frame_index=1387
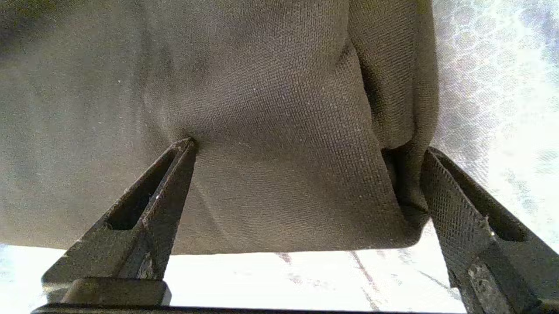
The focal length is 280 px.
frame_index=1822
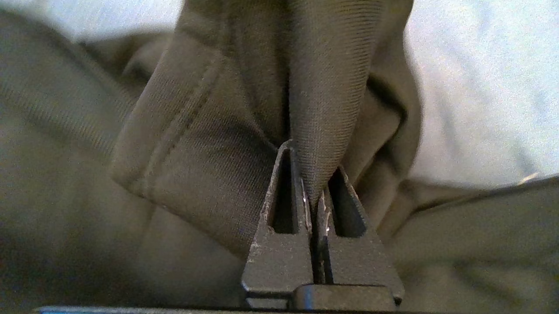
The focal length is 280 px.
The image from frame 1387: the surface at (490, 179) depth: 13.5 centimetres
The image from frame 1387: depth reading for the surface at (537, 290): 6.1 centimetres
